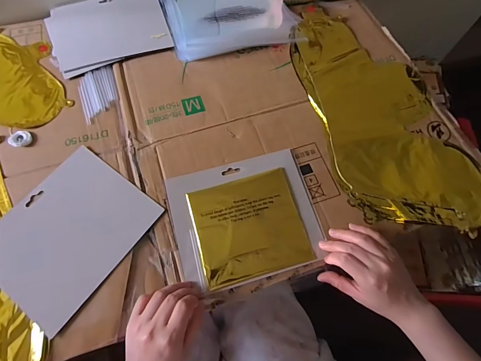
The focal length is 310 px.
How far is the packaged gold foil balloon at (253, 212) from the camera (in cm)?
44.5
